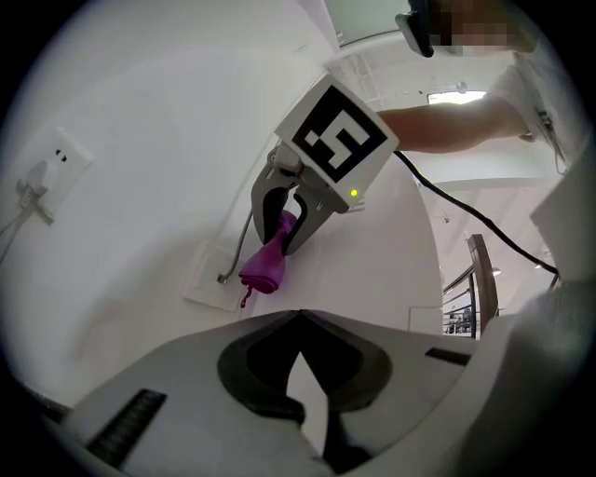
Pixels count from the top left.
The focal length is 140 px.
Of the two, the spot at pixel (302, 216) and the spot at pixel (298, 211), which is closest to the camera? Answer: the spot at pixel (302, 216)
I'd like to know the distance between the spot at pixel (246, 275) and the spot at pixel (302, 216). Report lengths in m. A rough figure will do. Answer: roughly 0.10 m
For this image, determine the depth of the spot at pixel (264, 196). Report lengths in m. A rough figure will do. Answer: roughly 0.16 m
Is the gap between the camera and the spot at pixel (252, 159) smaller than 0.2 m? (Y/N) Answer: N
Which is the more distant of the spot at pixel (246, 275) and the spot at pixel (220, 226)? Answer: the spot at pixel (220, 226)
Estimate the true distance between the spot at pixel (252, 159) and the spot at pixel (264, 196). Report lengths in m. A rough figure will do. Answer: roughly 0.17 m
Estimate the true distance between the spot at pixel (298, 211) and the spot at pixel (208, 232). Report lengths in m. A rough figure will do. Answer: roughly 0.19 m
